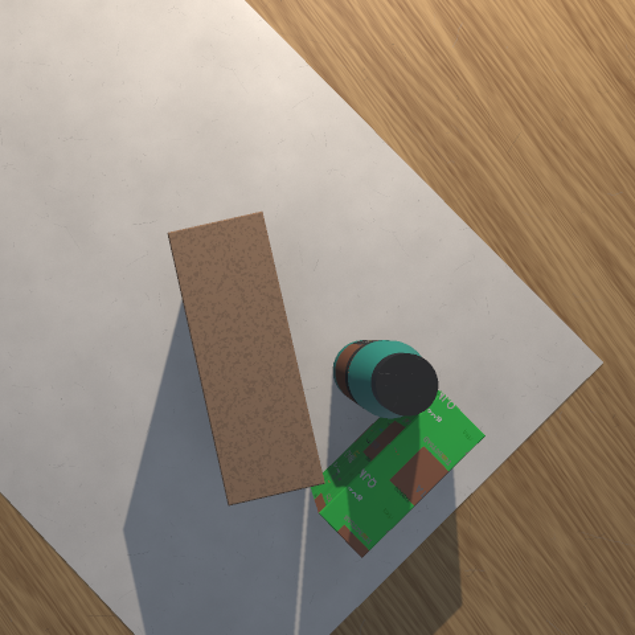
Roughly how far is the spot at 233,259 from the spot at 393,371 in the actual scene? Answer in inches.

3.8

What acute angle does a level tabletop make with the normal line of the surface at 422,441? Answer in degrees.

90

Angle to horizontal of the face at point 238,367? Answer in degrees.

0

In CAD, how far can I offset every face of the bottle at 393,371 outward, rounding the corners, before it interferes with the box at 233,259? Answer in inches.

1.0

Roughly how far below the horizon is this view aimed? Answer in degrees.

84

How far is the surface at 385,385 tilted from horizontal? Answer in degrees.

0

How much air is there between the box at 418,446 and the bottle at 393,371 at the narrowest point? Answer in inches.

0.3

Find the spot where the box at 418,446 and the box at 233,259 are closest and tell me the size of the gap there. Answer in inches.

0.7

